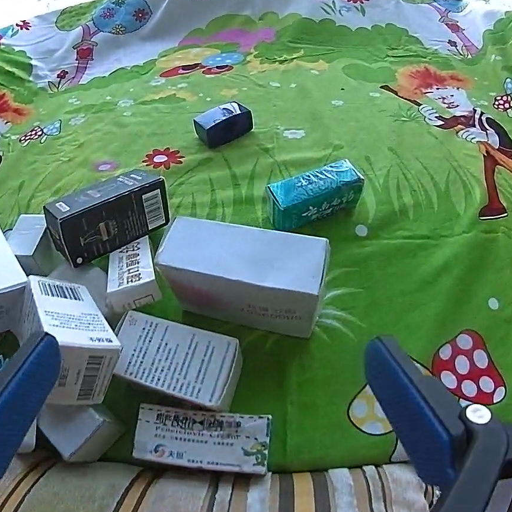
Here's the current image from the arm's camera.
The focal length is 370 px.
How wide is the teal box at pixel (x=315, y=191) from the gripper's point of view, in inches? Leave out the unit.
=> 1.3
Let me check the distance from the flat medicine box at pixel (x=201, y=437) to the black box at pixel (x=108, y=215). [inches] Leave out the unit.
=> 6.0
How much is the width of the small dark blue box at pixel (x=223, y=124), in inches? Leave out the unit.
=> 1.4
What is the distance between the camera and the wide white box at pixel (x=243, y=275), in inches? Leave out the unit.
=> 7.0
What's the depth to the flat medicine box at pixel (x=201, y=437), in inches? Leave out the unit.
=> 6.6
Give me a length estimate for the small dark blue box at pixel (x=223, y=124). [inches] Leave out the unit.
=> 2.2
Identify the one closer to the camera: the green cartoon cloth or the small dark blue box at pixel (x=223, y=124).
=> green cartoon cloth
